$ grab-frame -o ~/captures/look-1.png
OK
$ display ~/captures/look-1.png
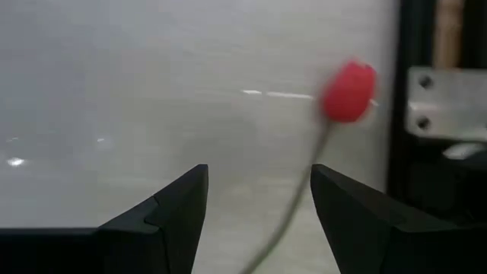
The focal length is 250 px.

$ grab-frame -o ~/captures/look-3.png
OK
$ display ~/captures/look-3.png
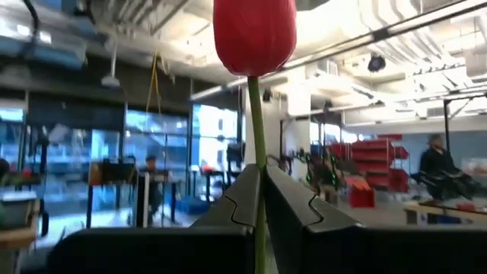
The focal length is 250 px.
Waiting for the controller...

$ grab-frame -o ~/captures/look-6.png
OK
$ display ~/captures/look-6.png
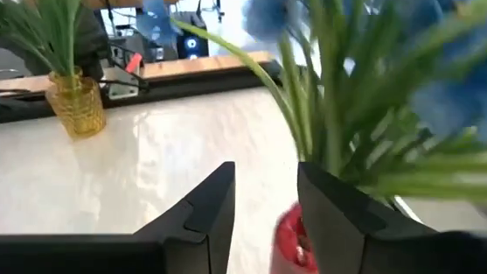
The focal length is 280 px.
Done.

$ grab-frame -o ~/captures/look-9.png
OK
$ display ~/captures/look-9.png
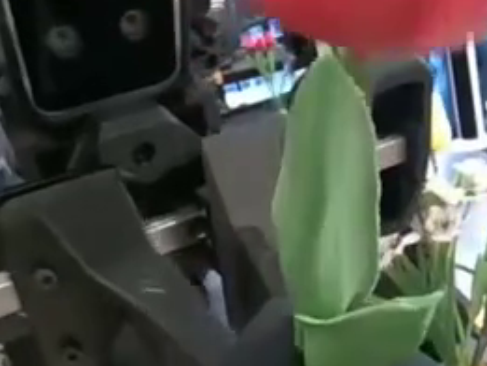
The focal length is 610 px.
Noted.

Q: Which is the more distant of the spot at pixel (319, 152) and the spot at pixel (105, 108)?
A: The spot at pixel (105, 108)
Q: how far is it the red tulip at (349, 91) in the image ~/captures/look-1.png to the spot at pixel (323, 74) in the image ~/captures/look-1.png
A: 32 millimeters
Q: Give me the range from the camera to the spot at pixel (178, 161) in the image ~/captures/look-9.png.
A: 156 millimeters
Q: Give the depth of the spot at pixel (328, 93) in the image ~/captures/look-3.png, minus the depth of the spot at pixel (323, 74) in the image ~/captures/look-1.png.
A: 5283 millimeters
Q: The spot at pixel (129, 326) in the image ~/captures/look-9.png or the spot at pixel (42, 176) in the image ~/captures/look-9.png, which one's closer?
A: The spot at pixel (129, 326) in the image ~/captures/look-9.png
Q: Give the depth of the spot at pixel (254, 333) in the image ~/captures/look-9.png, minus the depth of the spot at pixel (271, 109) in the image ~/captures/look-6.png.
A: -426 millimeters
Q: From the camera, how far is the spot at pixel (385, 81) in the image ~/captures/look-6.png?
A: 103 millimeters
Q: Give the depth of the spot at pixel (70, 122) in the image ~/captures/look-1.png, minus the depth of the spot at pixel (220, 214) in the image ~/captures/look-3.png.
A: 144 millimeters
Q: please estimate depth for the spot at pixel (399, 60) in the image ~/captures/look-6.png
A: 99 millimeters
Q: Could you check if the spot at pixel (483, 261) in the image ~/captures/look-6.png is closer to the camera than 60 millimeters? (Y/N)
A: Y
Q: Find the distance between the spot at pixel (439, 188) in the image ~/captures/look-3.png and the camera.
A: 2176 millimeters
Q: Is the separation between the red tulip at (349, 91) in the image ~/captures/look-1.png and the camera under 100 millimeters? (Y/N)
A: N
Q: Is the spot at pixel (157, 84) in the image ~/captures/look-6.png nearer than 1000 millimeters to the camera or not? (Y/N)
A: Y
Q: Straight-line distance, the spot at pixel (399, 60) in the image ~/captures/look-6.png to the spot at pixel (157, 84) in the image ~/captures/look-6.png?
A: 526 millimeters
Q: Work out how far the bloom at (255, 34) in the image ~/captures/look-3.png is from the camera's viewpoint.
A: 92 millimeters
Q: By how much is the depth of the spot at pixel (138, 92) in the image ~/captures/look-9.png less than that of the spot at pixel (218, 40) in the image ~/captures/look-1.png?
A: 46 millimeters
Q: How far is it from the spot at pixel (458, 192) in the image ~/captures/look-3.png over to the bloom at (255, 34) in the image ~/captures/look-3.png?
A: 2824 millimeters
